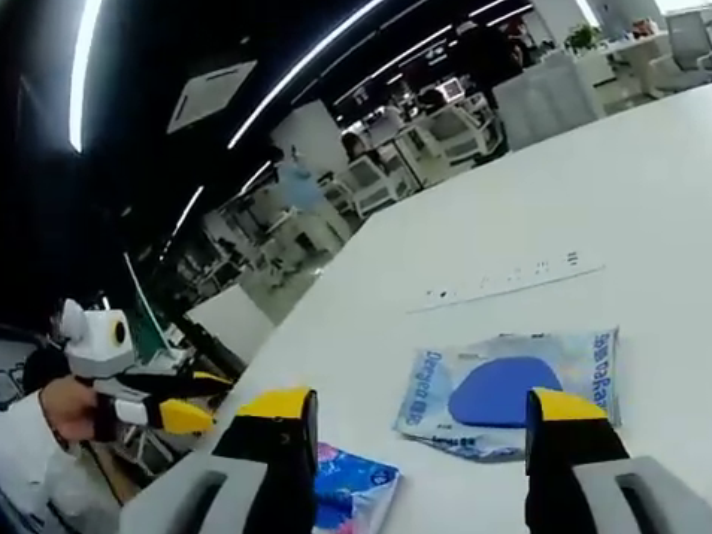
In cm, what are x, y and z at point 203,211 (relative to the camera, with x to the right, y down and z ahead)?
(-272.7, -92.9, 506.2)

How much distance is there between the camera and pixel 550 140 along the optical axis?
2.269 feet

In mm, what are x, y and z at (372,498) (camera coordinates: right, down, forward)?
(3, 195, 213)

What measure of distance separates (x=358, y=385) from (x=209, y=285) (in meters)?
5.30

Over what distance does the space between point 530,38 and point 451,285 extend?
5619 mm

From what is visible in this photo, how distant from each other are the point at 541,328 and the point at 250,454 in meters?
0.31

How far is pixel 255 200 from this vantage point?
5124 millimetres

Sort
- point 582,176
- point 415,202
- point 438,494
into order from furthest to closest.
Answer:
1. point 415,202
2. point 582,176
3. point 438,494

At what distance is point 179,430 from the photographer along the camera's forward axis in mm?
226

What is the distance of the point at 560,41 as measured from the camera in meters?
3.29

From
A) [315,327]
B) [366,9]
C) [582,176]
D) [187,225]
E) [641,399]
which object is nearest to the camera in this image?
[641,399]

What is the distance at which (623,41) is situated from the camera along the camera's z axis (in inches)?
62.74

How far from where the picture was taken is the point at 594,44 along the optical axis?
183.9 centimetres

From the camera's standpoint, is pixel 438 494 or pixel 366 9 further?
pixel 366 9

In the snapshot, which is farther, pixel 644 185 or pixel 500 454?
pixel 644 185

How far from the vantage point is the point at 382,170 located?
293.3cm

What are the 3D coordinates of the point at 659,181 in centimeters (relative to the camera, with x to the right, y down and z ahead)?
(44.0, -12.5, 29.1)

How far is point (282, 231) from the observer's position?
4.88 metres

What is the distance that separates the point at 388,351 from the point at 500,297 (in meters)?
0.17

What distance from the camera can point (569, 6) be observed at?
9.346 feet

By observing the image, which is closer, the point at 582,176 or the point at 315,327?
the point at 582,176

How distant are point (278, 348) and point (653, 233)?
0.74 metres

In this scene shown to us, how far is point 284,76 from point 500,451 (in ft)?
15.51
